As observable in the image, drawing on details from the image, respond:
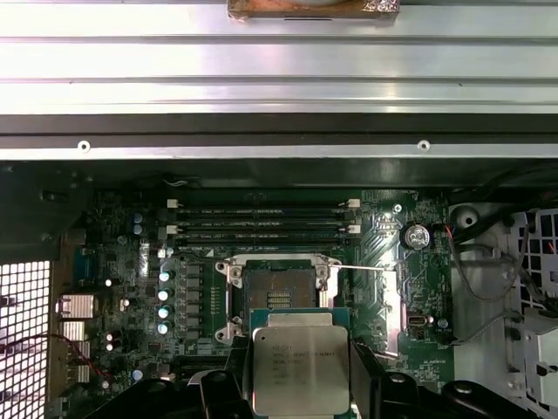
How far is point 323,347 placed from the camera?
0.146 m

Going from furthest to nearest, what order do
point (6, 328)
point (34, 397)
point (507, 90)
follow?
point (507, 90) > point (34, 397) > point (6, 328)

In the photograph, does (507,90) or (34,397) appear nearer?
(34,397)

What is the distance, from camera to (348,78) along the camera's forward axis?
317 millimetres

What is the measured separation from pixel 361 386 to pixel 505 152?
0.354 feet

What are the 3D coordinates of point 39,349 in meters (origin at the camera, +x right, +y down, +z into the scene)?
(-0.165, 0.093, 0.234)

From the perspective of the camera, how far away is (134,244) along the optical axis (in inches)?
11.15

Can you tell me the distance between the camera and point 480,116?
0.459 ft

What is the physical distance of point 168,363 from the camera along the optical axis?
275mm

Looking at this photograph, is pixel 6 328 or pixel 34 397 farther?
pixel 34 397

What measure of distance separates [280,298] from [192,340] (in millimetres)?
79

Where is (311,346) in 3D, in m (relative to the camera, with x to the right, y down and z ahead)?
(0.014, 0.056, 0.146)

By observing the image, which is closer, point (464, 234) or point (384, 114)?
point (384, 114)

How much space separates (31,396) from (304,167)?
0.773 ft

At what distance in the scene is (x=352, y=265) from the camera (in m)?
0.284

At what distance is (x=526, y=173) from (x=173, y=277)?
0.834 ft

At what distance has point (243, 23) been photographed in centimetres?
31.9

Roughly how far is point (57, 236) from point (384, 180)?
23.4 centimetres

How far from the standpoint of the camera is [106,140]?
0.138m

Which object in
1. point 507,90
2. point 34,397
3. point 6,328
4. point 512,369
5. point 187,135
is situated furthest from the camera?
point 507,90

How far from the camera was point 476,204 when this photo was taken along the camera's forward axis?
307 millimetres

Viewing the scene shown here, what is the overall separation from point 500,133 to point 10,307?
280 millimetres

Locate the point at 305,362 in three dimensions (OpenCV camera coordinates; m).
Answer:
(0.011, 0.063, 0.145)
